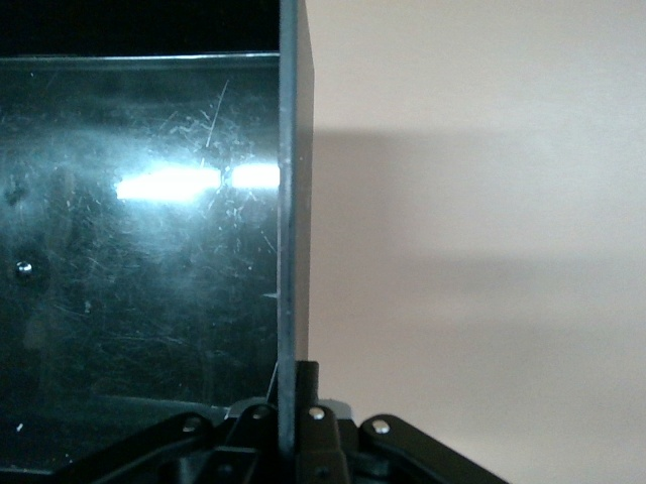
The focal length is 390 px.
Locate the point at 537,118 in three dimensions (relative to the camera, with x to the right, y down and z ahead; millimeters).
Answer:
(174, -103, 317)

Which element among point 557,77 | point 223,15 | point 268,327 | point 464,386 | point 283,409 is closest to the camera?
point 283,409

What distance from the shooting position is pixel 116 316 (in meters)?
0.216

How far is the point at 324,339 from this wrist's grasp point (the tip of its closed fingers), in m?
0.183

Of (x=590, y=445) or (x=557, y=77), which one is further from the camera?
(x=590, y=445)

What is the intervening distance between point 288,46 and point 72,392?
226 mm

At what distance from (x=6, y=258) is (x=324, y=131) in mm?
230

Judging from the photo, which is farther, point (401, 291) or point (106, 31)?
point (401, 291)

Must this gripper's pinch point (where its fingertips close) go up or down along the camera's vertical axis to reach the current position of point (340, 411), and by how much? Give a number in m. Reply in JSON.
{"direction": "down", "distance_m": 0.028}

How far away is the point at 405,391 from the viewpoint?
35.0 centimetres

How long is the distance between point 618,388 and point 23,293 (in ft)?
1.518

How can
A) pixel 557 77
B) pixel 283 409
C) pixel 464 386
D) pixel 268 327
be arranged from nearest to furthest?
pixel 283 409 → pixel 268 327 → pixel 557 77 → pixel 464 386

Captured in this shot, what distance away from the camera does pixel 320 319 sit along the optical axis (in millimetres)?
343

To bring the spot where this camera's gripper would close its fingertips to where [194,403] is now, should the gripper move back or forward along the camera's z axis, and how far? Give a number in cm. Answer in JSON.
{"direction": "forward", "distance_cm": 5.2}

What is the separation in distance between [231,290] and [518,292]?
0.252 meters

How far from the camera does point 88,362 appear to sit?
219 millimetres

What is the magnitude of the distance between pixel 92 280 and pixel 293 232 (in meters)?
0.165

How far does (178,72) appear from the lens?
0.203 m

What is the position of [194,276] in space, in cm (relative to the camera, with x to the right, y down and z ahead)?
(-7.1, 1.8, 21.1)

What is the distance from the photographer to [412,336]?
343mm

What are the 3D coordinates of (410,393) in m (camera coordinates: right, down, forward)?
(0.076, 0.135, 0.351)

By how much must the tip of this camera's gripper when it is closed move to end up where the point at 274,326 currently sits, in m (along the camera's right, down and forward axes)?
(-0.017, -0.015, 0.048)

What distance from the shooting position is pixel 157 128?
8.10 inches

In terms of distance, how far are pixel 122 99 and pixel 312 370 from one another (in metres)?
0.172

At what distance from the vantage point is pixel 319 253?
335 millimetres

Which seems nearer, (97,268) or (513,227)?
(97,268)

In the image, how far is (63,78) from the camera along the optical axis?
0.679ft
